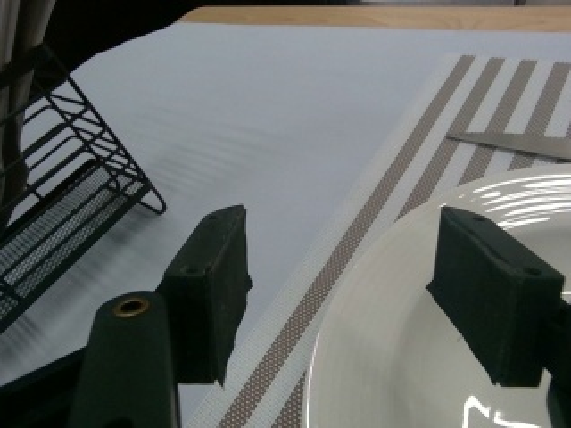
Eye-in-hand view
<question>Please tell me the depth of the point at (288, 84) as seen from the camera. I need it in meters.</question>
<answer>0.364 m.</answer>
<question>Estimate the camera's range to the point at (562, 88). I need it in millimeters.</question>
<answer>255 mm.</answer>
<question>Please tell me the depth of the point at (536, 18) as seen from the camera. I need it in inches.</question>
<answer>13.9 in.</answer>
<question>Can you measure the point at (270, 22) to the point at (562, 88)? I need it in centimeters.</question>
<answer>38.9 cm.</answer>
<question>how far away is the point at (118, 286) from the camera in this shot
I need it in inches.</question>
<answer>10.2 in.</answer>
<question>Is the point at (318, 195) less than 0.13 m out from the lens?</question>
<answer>No.</answer>
